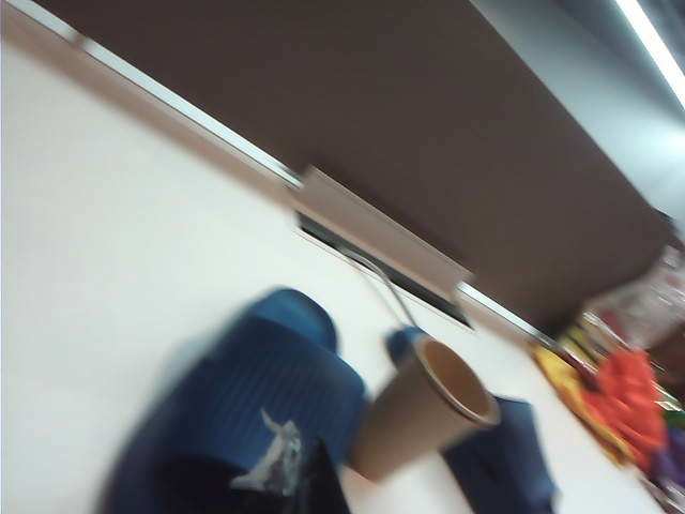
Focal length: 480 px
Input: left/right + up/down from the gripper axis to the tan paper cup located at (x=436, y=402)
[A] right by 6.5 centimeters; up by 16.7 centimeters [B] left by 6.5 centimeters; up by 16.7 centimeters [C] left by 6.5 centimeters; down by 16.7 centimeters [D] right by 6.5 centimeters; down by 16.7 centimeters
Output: [D]
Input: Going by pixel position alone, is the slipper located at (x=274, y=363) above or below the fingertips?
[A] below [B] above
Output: [B]
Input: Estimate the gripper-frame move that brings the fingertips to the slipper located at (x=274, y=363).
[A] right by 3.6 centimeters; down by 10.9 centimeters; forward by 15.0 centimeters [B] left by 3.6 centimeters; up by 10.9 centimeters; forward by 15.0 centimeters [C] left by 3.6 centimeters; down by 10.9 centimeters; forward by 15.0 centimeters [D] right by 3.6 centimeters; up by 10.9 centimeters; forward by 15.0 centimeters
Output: [C]
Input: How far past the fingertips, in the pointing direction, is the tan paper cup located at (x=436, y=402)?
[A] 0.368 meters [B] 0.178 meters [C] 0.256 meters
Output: [B]
